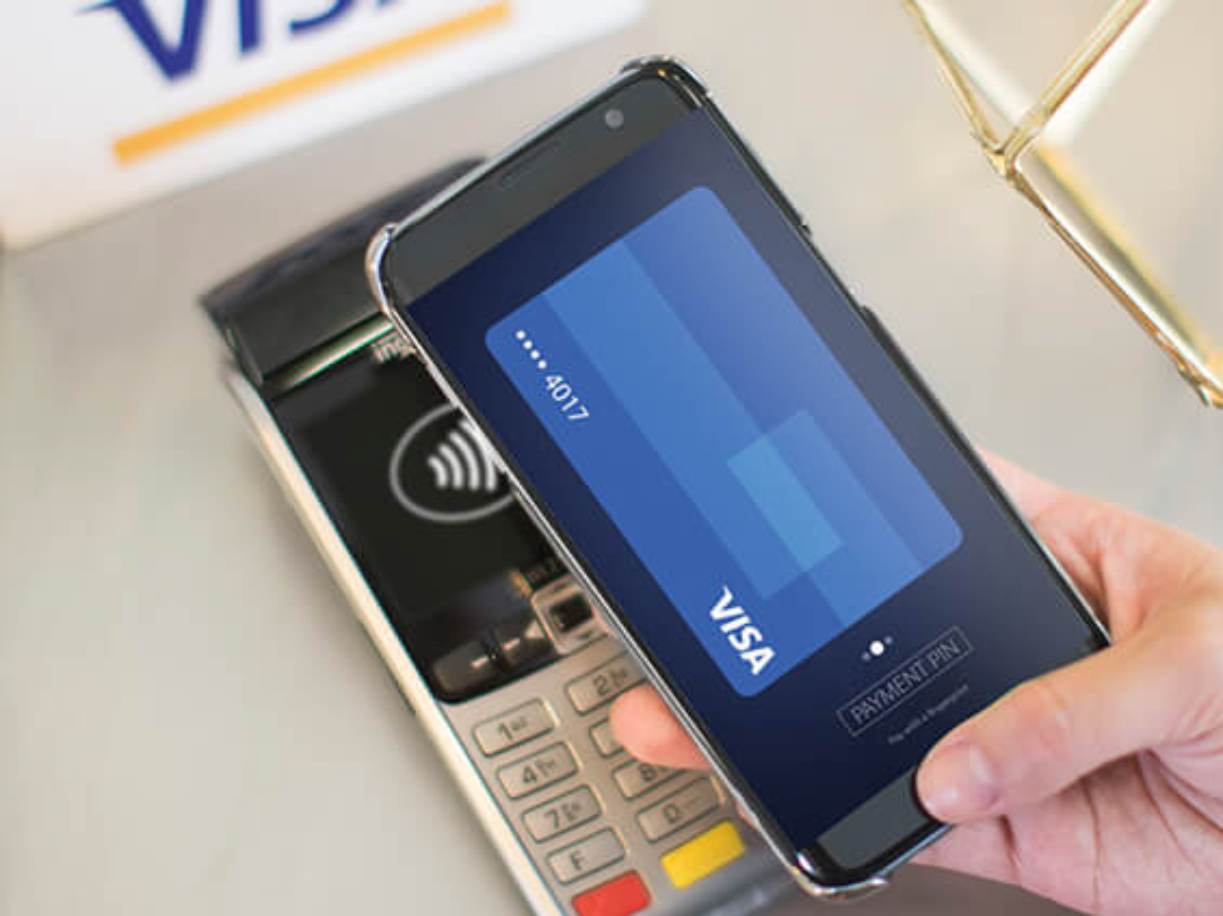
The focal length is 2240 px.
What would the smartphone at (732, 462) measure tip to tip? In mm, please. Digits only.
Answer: 146
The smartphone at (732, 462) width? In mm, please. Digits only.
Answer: 80
